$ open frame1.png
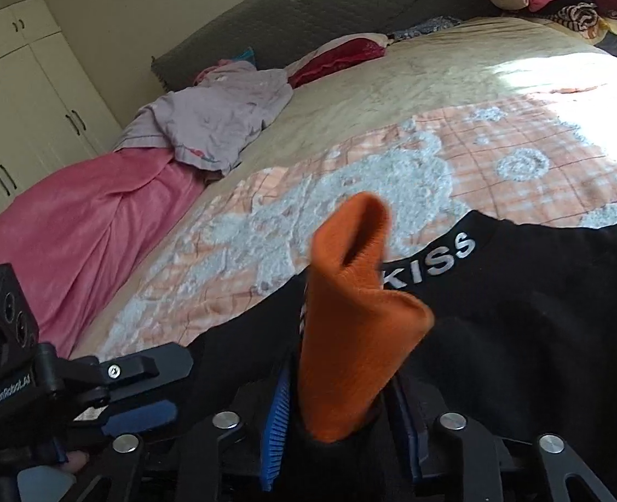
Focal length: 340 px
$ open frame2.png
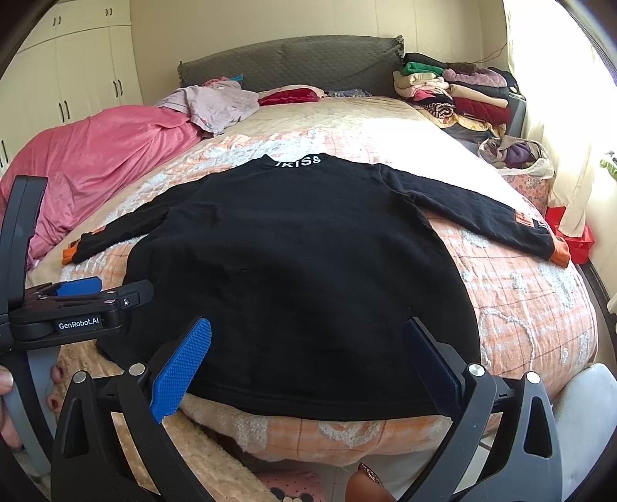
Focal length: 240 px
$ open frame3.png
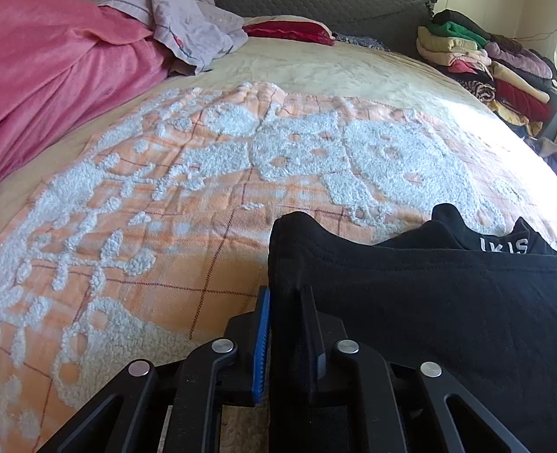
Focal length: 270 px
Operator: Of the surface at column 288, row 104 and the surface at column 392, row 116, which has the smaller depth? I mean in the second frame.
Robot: The surface at column 392, row 116.
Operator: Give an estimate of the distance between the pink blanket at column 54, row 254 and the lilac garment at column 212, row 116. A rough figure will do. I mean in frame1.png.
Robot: 59 cm.
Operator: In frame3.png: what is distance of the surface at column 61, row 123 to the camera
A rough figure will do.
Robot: 29 cm.
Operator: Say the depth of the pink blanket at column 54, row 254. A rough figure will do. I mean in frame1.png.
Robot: 49 cm.
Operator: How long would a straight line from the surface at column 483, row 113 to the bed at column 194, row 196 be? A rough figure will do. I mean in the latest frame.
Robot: 89 cm.
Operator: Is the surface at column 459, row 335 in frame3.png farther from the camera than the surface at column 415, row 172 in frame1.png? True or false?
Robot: False.
